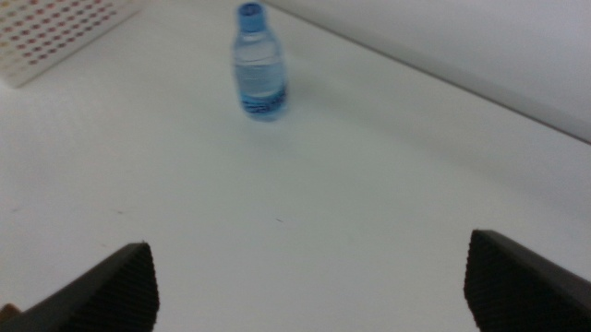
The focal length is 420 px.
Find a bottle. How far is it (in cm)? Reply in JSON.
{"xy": [259, 68], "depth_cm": 49.5}
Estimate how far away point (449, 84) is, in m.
0.605
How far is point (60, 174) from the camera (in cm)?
53.5
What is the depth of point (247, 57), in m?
0.483
